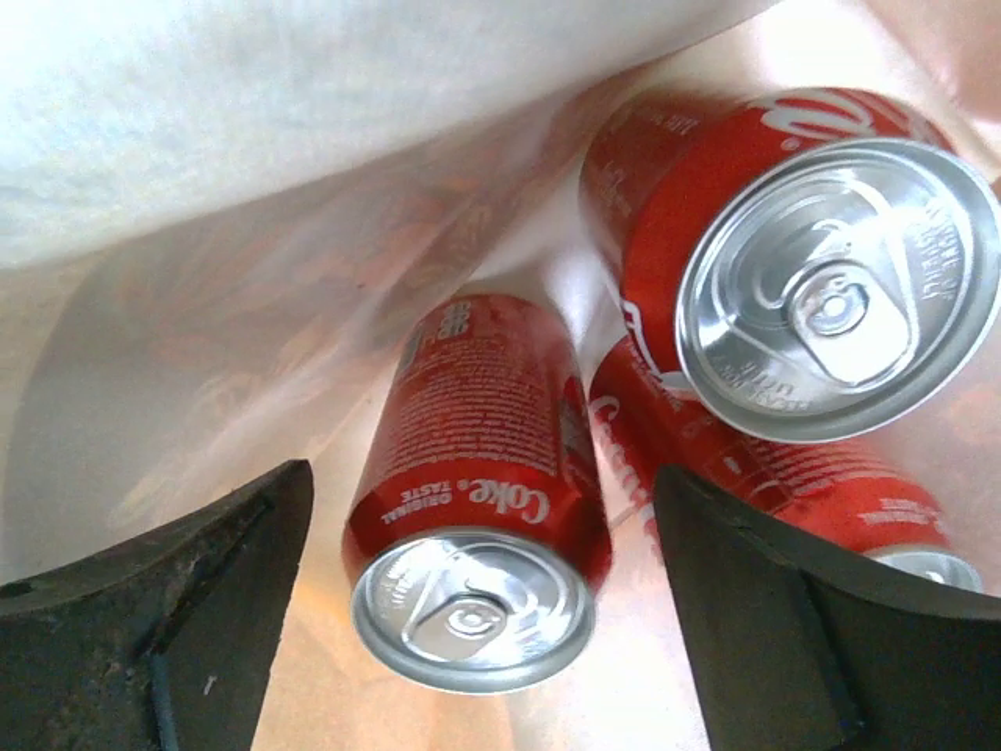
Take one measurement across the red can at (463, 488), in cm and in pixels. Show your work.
True size ≈ 5.6 cm
Opposite edges: (368, 461), (607, 529)
Size in the image = √((607 - 368)² + (529 - 461)²) = 248 px
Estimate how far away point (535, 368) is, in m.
0.163
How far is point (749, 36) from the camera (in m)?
0.177
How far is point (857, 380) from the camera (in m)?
0.111
